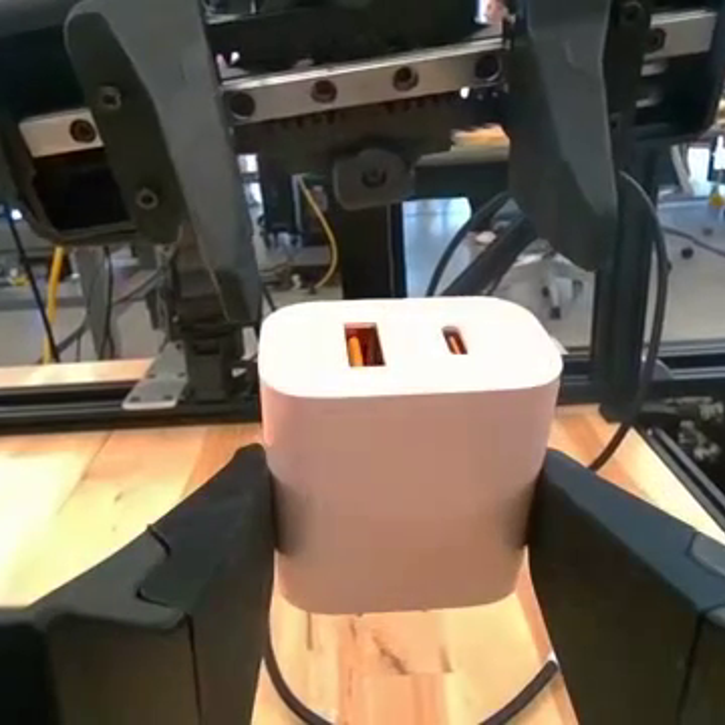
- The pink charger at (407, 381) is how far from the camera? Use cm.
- It's roughly 8.8 cm from the lens.
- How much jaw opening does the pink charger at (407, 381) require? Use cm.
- I'd say 3.9 cm.
